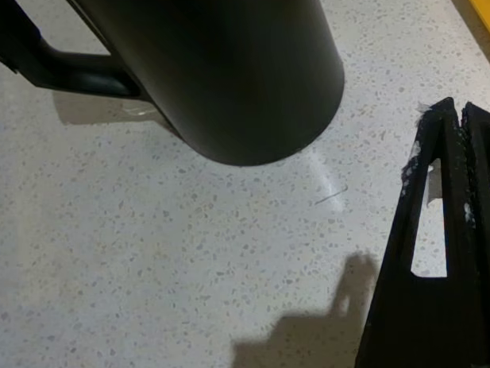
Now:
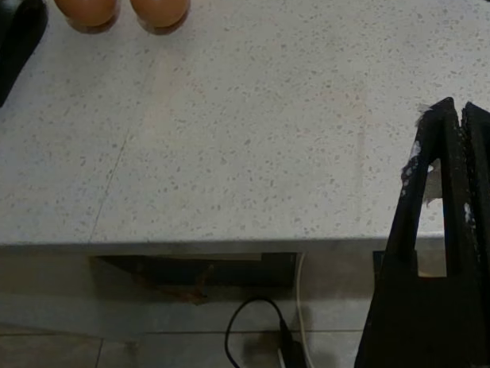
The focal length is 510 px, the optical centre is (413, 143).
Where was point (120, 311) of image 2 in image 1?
out of view
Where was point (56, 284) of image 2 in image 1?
out of view
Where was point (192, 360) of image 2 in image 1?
out of view
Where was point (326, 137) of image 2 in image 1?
out of view
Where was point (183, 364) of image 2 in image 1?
out of view
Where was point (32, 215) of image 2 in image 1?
out of view
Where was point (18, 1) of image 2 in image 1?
out of view
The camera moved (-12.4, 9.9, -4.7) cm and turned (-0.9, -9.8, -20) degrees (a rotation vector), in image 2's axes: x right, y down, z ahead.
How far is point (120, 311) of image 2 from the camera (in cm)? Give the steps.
Same point in image 1: out of view, so can't triangulate
Estimated depth ≈ 105.1 cm
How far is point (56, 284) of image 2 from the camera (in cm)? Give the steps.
Same point in image 1: out of view, so can't triangulate
Estimated depth ≈ 89.3 cm
